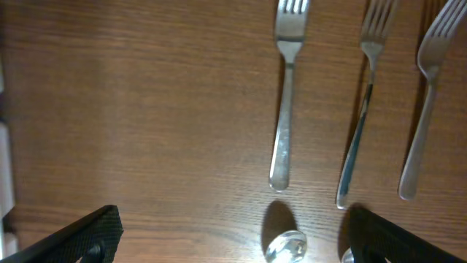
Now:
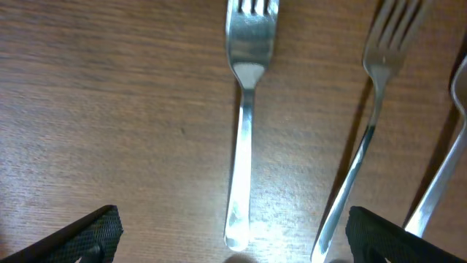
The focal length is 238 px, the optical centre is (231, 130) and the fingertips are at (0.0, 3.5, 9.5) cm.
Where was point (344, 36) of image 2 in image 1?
[347, 29]
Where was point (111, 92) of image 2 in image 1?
[197, 65]
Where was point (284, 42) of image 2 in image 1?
[310, 32]
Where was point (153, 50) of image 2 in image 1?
[228, 36]
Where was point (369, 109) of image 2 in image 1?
[367, 77]
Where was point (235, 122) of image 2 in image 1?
[279, 87]
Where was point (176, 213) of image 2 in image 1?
[234, 161]
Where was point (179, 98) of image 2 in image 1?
[243, 69]
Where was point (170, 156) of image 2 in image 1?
[233, 113]
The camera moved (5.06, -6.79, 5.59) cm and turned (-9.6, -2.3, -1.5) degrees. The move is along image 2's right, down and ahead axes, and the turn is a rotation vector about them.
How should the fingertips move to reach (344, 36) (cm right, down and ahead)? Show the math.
In image 1: (347, 29)
Lens distortion: small
With the camera's turn undone = (347, 29) rotated by (9.6, 2.3, 1.5) degrees = (374, -21)
Shift in y = -21 - 36 = -57 px
Pixels from centre = -21 - 130 = -151 px
Depth = (focal length * move down - pixels from centre * move ahead) / shift = (238 * (-6.79) - (-151) * 5.59) / (-57) = (-1616.02 - (-844.09)) / (-57) = -771.93 / (-57) = 13.5 cm
Right of the camera = (x - centre x) * depth / focal length = (344 - 231) * 13.5 / 238 = 6.4 cm
Down from the camera = (y - centre y) * depth / focal length = (36 - 130) * 13.5 / 238 = -5.3 cm
Offset = (right, down, depth) - fingertips = (6.4, -5.3, 13.5) - (0.0, 3.5, 9.5) = (6.4, -8.8, 4.0) cm
Is that point where the fingertips would close? no
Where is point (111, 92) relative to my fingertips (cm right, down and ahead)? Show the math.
In image 1: (197, 65)
Lens distortion: small
With the camera's turn undone = (197, 65) rotated by (9.6, 2.3, 1.5) degrees = (207, 19)
Shift in x = 207 - 111 = 96 px
Pixels from centre = 207 - 231 = -24 px
Depth = (focal length * move right - pixels from centre * move ahead) / shift = (238 * 5.06 - (-24) * 5.59) / 96 = (1204.28 - (-134.16)) / 96 = 1338.44 / 96 = 13.9 cm
Right of the camera = (x - centre x) * depth / focal length = (111 - 231) * 13.9 / 238 = -7.0 cm
Down from the camera = (y - centre y) * depth / focal length = (92 - 130) * 13.9 / 238 = -2.2 cm
Offset = (right, down, depth) - fingertips = (-7.0, -2.2, 13.9) - (0.0, 3.5, 9.5) = (-7.0, -5.7, 4.4) cm
Is that point where the fingertips would close? no
